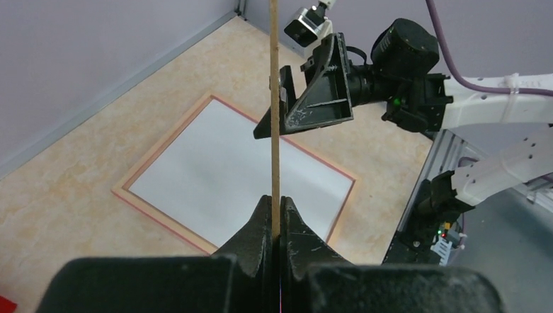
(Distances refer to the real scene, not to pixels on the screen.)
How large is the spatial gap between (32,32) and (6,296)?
1.407 ft

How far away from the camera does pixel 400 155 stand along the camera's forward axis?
81.7 centimetres

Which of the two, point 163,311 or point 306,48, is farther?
point 306,48

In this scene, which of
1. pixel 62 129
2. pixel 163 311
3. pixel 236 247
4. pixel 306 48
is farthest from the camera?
pixel 62 129

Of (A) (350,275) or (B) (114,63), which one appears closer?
(A) (350,275)

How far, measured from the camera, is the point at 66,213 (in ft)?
1.857

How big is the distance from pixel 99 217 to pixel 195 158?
0.717 feet

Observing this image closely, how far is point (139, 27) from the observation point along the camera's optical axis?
2.248 ft

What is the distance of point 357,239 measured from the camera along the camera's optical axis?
2.188 feet

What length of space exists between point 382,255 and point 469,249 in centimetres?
22.9

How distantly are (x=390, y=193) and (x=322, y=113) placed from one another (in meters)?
0.479

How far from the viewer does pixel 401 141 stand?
33.16 inches

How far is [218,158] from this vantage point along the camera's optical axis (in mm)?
693

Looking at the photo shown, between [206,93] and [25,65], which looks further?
[206,93]

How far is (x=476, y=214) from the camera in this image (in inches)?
30.16

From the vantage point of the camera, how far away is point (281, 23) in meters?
0.959

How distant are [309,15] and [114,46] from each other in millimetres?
468

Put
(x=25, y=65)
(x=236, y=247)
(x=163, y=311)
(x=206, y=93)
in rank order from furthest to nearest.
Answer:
1. (x=206, y=93)
2. (x=25, y=65)
3. (x=236, y=247)
4. (x=163, y=311)

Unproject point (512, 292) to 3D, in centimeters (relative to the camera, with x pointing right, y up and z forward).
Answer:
(53.4, -30.7, 67.9)

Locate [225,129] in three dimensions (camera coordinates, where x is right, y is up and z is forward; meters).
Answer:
(-0.122, 0.063, 0.737)

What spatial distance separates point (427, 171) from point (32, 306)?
88.0 centimetres

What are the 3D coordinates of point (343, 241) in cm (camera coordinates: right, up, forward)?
(14.5, -18.5, 65.7)

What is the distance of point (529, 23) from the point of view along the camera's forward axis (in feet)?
2.085
